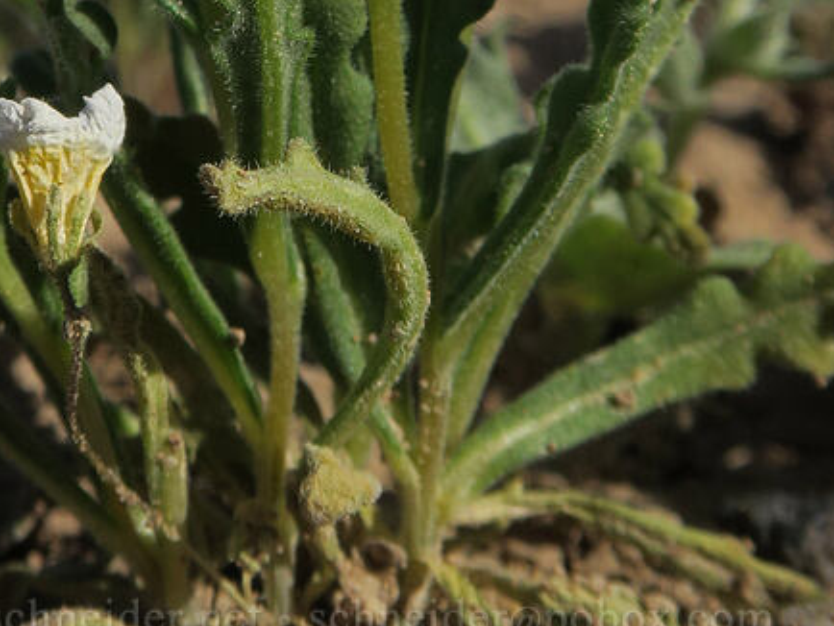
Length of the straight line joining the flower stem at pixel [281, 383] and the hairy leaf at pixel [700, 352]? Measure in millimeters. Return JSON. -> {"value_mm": 36}
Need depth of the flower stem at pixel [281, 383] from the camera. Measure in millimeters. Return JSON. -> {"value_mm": 165}
